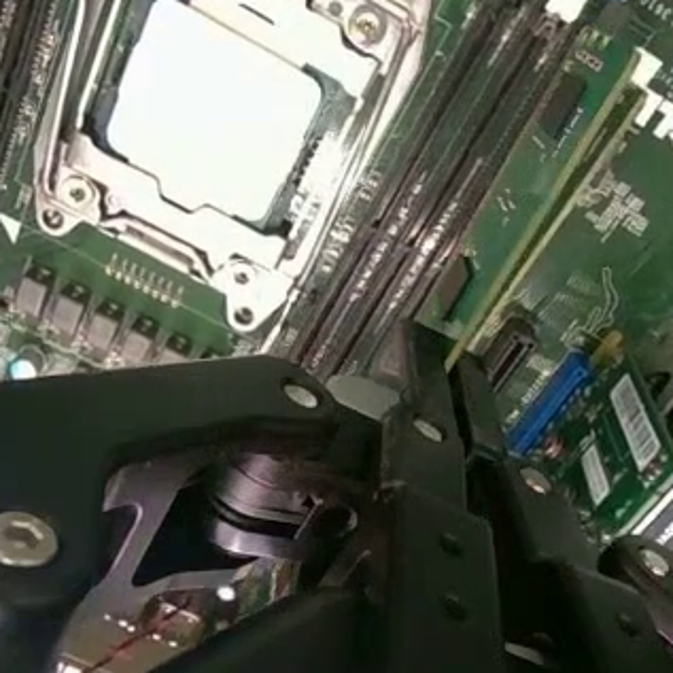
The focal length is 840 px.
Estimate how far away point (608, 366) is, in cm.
21.4
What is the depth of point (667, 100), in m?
0.196
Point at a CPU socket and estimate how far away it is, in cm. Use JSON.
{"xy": [234, 77], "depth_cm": 19.3}
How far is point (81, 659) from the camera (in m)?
0.260
